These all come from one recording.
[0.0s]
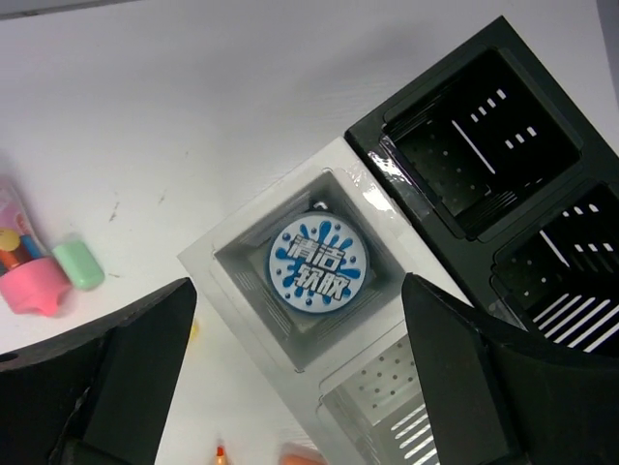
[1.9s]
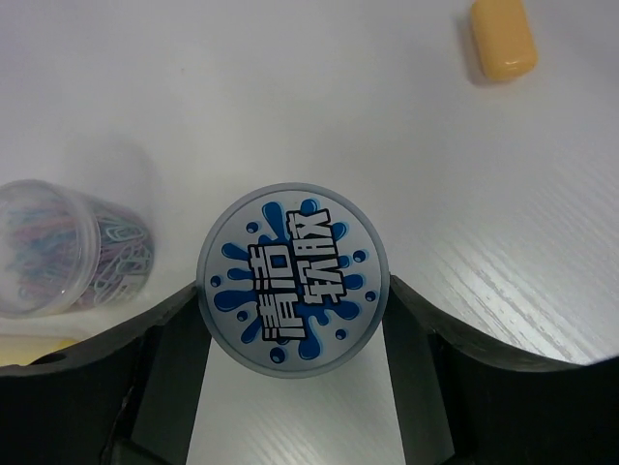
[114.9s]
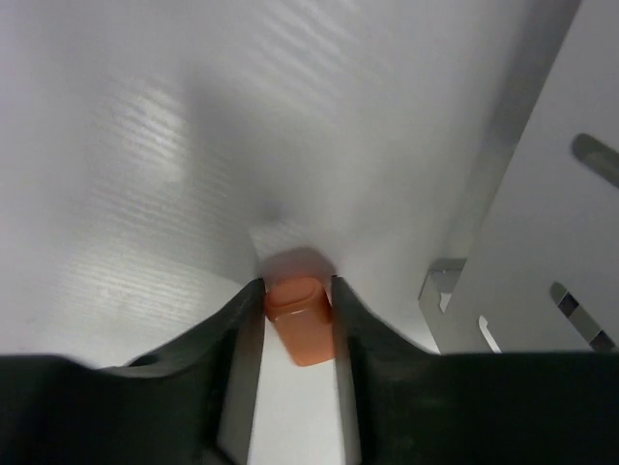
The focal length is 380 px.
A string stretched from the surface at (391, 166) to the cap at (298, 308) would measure 6.0 centimeters.
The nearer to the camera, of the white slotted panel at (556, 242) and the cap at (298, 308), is the white slotted panel.
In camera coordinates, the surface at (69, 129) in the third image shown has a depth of 10.2 centimeters.
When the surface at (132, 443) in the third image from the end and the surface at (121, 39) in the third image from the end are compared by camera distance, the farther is the surface at (121, 39) in the third image from the end.
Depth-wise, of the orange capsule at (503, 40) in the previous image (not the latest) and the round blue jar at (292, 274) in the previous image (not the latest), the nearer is the round blue jar.
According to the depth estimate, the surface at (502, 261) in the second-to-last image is 17.7 centimeters from the camera.
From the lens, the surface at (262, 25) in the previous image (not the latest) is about 21.2 centimeters away.
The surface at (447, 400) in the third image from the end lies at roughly 10.3 centimeters from the camera.
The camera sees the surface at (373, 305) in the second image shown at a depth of 12.0 centimeters.
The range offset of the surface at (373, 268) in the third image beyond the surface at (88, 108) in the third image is 5.7 centimeters.
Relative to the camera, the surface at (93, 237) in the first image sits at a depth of 32.3 centimeters.
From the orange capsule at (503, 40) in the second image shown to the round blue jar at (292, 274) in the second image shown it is 15.3 centimeters.
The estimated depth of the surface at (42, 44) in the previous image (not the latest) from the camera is 23.1 centimeters.
